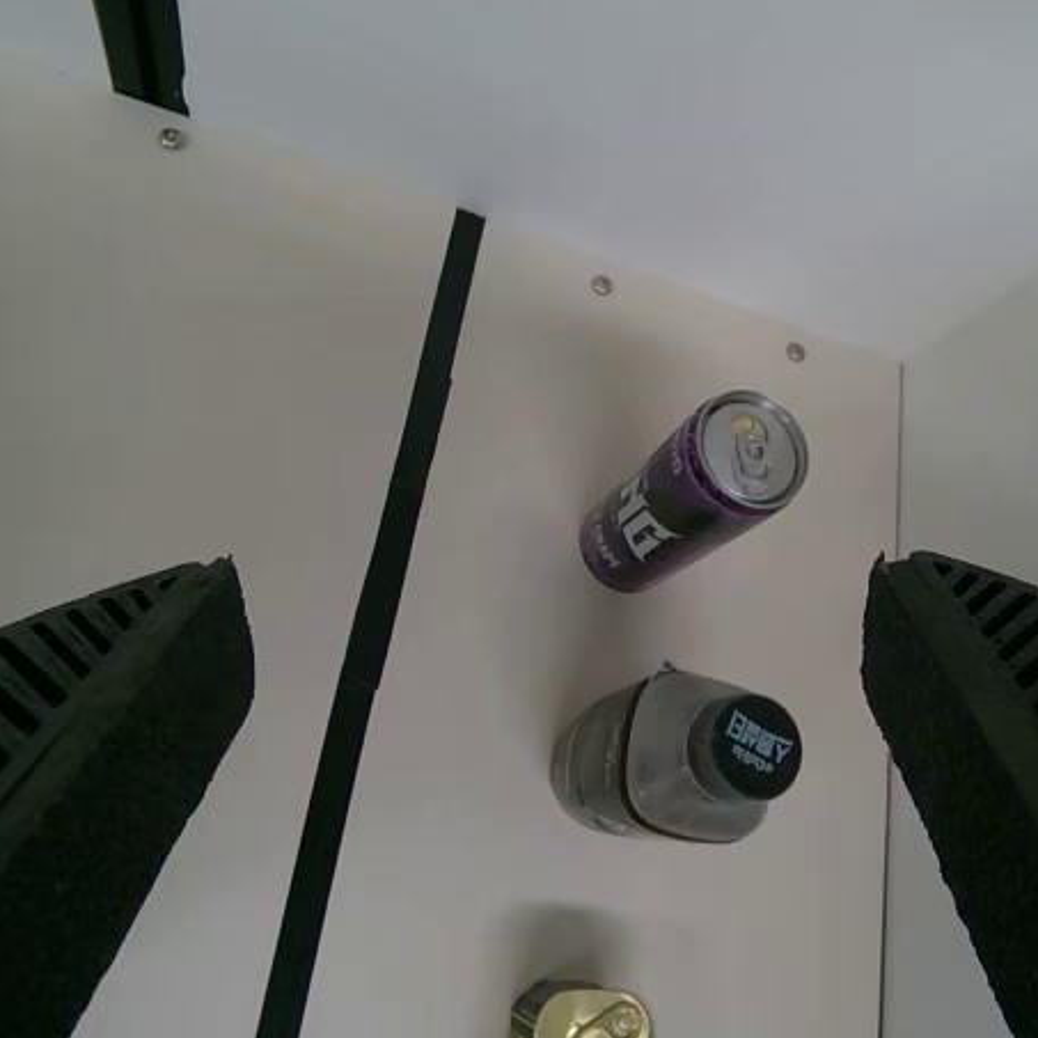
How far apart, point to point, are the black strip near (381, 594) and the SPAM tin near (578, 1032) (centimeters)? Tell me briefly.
They're about 22.4 cm apart.
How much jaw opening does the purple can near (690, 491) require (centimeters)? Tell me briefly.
Roughly 5.3 cm.
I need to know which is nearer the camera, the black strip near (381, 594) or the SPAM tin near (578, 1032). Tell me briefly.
The SPAM tin is nearer.
